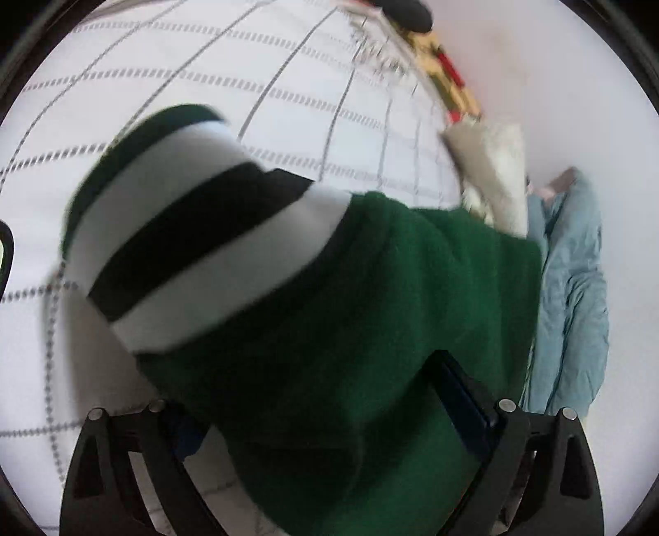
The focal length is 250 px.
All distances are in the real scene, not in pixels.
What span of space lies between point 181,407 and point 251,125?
0.125 m

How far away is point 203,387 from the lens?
68 mm

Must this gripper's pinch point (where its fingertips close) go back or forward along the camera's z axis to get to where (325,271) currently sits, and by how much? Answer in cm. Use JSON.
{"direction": "back", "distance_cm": 5.4}

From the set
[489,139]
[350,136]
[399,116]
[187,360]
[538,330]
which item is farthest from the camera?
[538,330]

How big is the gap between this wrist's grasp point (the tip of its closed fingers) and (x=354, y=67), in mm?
228

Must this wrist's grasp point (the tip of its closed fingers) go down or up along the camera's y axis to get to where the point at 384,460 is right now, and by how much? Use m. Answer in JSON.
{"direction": "down", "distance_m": 0.048}

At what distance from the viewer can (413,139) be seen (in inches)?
8.49

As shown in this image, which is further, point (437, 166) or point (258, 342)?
point (437, 166)

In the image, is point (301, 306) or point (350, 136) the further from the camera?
point (350, 136)

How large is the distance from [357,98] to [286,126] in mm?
89

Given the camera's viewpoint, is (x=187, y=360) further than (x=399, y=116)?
No

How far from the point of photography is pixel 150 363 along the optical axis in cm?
6.5

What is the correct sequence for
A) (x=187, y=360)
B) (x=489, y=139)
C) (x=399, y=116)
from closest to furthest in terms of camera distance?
(x=187, y=360)
(x=399, y=116)
(x=489, y=139)

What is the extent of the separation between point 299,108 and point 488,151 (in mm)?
300

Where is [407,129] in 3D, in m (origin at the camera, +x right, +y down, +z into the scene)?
(0.076, -0.154, 0.209)

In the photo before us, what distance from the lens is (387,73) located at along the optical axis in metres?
0.201

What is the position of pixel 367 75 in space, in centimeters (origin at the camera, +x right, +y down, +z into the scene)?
(3.4, -19.4, 17.3)

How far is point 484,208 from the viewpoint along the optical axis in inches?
12.67

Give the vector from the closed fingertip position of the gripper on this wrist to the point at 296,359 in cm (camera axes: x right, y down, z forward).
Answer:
(-1.1, -1.1, -5.7)

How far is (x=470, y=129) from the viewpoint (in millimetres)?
263

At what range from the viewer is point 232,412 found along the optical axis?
0.231ft

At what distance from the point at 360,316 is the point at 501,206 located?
365 mm

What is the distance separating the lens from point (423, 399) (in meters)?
0.100

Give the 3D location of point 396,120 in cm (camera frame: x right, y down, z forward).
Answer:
(6.1, -15.5, 19.6)

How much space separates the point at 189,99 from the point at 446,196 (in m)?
0.267

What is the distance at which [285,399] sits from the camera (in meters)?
0.073
